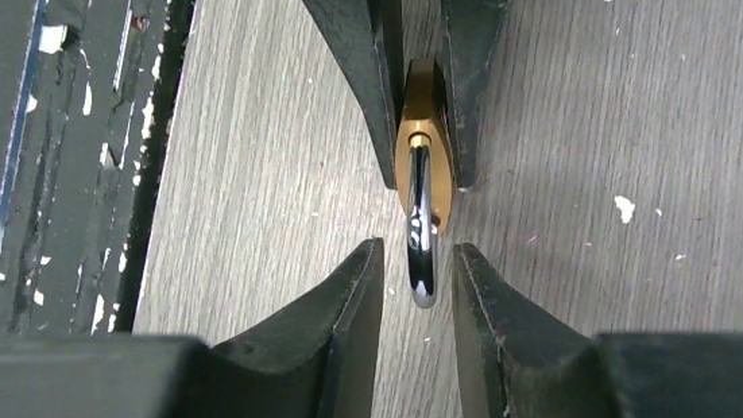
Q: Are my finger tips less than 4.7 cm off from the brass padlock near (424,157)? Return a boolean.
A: True
